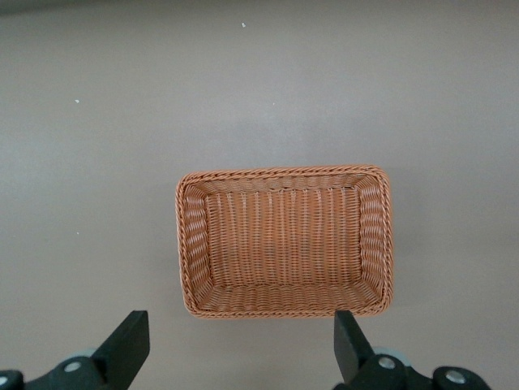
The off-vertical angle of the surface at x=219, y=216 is 90°.
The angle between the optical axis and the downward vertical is 5°.
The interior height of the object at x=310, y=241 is 6.3 centimeters.
